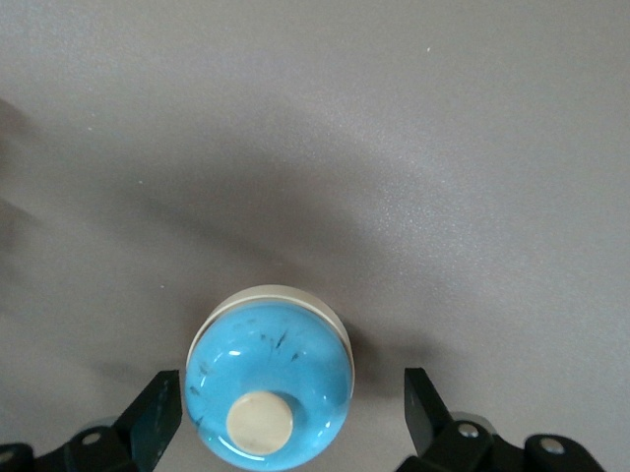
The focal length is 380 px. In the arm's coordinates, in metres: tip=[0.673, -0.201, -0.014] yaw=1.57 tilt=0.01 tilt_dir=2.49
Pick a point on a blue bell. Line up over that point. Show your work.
Blue bell: pixel (272, 388)
Where the gripper would land: (292, 376)
Error right in the image ≈ -0.003 m
Error up in the image ≈ 0.020 m (measured in the arm's xy plane; from this camera angle, the point appears below the landing spot)
Image right, in the arm's axes = (cos(yaw), sin(yaw)) = (cos(1.57), sin(1.57)) = (0.001, 1.000)
Image up, in the arm's axes = (-sin(yaw), cos(yaw)) = (-1.000, 0.001)
Move = error right × image right + error up × image up = -0.003 × (0.001, 1.000) + 0.020 × (-1.000, 0.001) = (-0.020, -0.003) m
New position = tip + move = (0.673, -0.201) + (-0.020, -0.003) = (0.653, -0.204) m
Distance to move = √((-0.020)² + (-0.003)²) = 0.02022 m
Lined up before the move (within 0.02 m)? 0.02022 ≥ 0.02, so no
